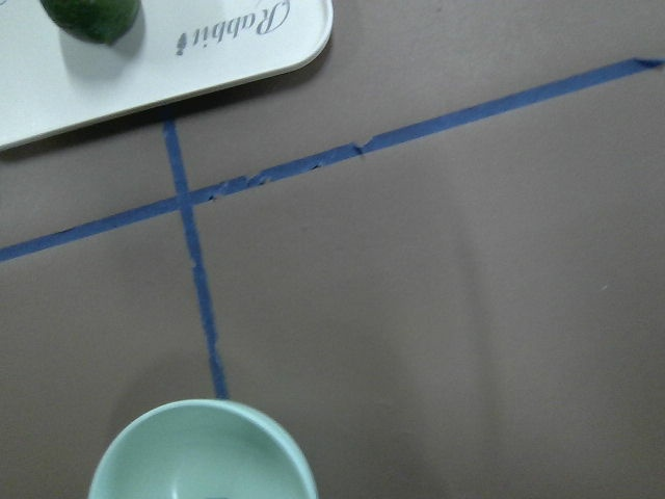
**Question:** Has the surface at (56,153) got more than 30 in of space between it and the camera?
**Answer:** no

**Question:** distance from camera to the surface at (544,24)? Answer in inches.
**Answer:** 12

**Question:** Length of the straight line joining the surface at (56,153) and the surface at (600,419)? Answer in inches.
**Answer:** 16

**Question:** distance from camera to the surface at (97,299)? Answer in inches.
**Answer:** 14

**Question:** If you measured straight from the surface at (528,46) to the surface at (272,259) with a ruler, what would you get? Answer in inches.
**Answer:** 9

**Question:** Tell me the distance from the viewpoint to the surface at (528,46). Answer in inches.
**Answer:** 12

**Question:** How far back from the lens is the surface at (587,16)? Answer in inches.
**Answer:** 12

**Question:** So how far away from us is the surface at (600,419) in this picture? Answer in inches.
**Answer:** 11

